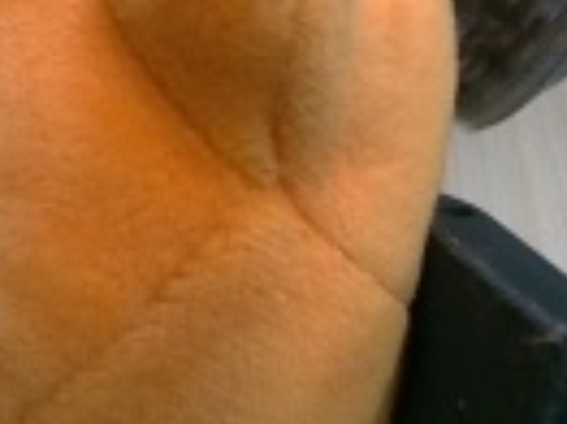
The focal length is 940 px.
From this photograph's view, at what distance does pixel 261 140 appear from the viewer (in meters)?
0.08

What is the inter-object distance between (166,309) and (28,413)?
0.048ft

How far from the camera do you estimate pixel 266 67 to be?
0.07m

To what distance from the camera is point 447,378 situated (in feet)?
0.28

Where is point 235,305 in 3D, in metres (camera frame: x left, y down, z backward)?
(0.004, 0.007, -0.077)

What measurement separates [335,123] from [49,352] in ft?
0.10

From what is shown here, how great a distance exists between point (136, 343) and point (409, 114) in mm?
29

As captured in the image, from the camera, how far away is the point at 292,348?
0.08 m

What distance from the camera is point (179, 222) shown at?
75 millimetres

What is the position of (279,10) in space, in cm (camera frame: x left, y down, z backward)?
(0.1, -1.5, -7.3)

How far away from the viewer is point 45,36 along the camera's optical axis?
0.249 feet

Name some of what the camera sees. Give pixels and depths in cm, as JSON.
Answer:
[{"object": "orange plush", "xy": [93, 270], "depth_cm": 7.5}]

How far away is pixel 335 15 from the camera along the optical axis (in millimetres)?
75

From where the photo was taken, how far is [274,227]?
7.7 centimetres
